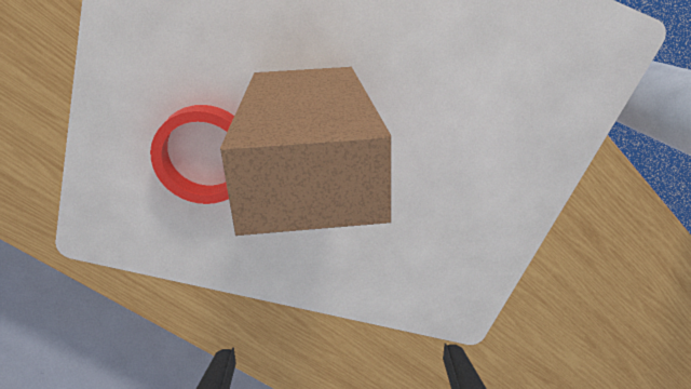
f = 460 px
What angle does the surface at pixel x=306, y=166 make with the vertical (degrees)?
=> 90
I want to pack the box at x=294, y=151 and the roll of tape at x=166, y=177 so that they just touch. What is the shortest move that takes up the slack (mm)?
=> 13
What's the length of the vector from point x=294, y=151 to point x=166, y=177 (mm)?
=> 246
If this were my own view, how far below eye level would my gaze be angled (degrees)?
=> 64
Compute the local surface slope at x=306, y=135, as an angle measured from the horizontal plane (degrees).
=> 90
